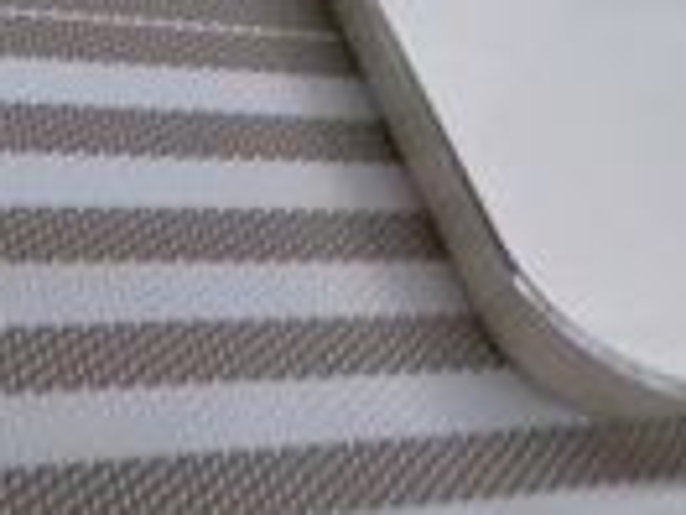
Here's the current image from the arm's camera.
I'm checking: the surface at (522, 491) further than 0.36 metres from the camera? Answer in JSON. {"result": false}
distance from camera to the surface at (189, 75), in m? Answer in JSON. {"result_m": 0.206}
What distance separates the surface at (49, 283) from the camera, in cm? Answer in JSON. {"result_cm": 16.4}
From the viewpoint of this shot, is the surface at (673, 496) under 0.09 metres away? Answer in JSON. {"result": false}
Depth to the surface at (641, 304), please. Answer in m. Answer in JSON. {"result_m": 0.212}
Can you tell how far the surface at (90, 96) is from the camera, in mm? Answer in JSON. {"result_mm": 193}
